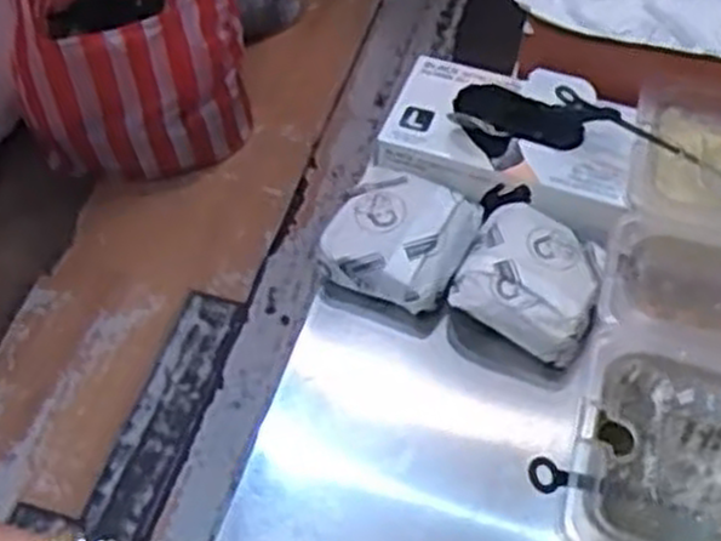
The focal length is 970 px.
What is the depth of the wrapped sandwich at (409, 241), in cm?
78.6
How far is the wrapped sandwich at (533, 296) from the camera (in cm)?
75.9
